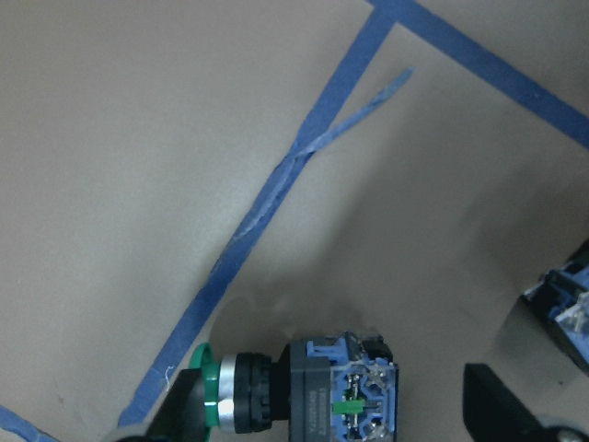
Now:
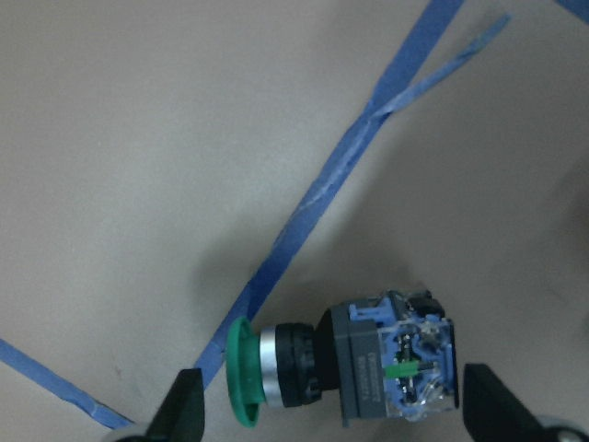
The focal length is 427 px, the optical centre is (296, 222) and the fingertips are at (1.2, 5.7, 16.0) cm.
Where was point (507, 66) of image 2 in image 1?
[412, 112]
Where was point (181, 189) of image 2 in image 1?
[122, 221]
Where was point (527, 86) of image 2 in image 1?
[431, 129]
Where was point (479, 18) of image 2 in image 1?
[387, 71]
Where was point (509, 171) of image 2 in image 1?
[420, 205]
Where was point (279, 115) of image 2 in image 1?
[214, 154]
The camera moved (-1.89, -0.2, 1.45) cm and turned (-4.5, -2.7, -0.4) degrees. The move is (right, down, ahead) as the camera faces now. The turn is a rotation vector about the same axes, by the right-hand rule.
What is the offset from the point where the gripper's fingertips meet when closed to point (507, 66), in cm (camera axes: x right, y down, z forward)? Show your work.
In image 1: (412, 112)
Lens distortion: small
Without the rotation = (412, 112) rotated by (4.5, 2.7, 0.4) degrees = (438, 74)
Shift in x = 438 − 507 = -69 px
Pixels from centre = 438 − 296 = 142 px
Depth = (focal length × move right − pixels from centre × move ahead) / shift = (427 × (-1.89) − 142 × 1.45) / (-69) = (-807.03 − 205.9) / (-69) = -1012.93 / (-69) = 14.7 cm
Right of the camera = (x − centre x) × depth / focal length = (507 − 296) × 14.7 / 427 = 7.3 cm
Down from the camera = (y − centre y) × depth / focal length = (66 − 222) × 14.7 / 427 = -5.4 cm
Offset = (right, down, depth) − fingertips = (7.3, -5.4, 14.7) − (1.2, 5.7, 16.0) = (6.1, -11.1, -1.3) cm
Would closing now pinch that exact spot? no
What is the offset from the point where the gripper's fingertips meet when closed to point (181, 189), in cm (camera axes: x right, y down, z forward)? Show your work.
In image 1: (122, 221)
Lens distortion: small
Without the rotation = (122, 221) rotated by (4.5, 2.7, 0.4) degrees = (145, 187)
Shift in x = 145 − 181 = -36 px
Pixels from centre = 145 − 296 = -151 px
Depth = (focal length × move right − pixels from centre × move ahead) / shift = (427 × (-1.89) − (-151) × 1.45) / (-36) = (-807.03 − (-218.95)) / (-36) = -588.08 / (-36) = 16.3 cm
Right of the camera = (x − centre x) × depth / focal length = (181 − 296) × 16.3 / 427 = -4.4 cm
Down from the camera = (y − centre y) × depth / focal length = (189 − 222) × 16.3 / 427 = -1.3 cm
Offset = (right, down, depth) − fingertips = (-4.4, -1.3, 16.3) − (1.2, 5.7, 16.0) = (-5.6, -7.0, 0.3) cm
Would closing now pinch that exact spot? no
